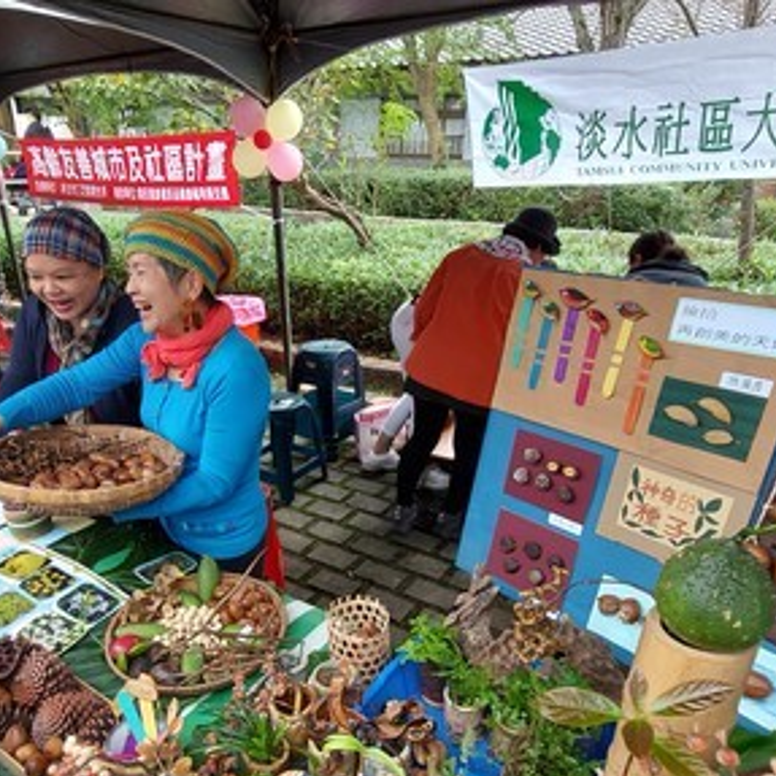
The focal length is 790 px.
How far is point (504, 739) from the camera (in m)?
0.982
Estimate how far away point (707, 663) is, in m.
0.791
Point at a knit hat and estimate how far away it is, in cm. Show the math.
Location: (185, 244)
Endpoints: (128, 225), (239, 266)
Size in pixels = sqrt((239 - 128)^2 + (266 - 225)^2) = 118 px
True size ≈ 20.8 cm
Depth = focal length * true size / size in pixels = 790 * 20.8 / 118 = 139.3 cm
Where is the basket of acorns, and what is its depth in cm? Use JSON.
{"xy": [79, 469], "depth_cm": 139.9}
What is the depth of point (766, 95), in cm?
132.9
